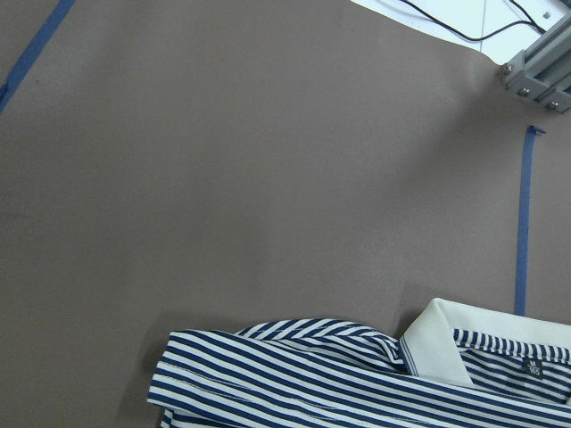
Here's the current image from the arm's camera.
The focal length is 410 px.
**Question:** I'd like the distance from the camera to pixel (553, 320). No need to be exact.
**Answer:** Pixel (553, 320) has a depth from the camera of 32cm.

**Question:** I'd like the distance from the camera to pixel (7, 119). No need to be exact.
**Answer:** Pixel (7, 119) has a depth from the camera of 27cm.

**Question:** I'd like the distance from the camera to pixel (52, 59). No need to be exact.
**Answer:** Pixel (52, 59) has a depth from the camera of 29cm.

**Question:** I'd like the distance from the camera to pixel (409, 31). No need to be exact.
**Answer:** Pixel (409, 31) has a depth from the camera of 39cm.

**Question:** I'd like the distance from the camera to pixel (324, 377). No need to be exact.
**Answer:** Pixel (324, 377) has a depth from the camera of 25cm.

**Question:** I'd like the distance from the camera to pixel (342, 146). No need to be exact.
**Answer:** Pixel (342, 146) has a depth from the camera of 33cm.

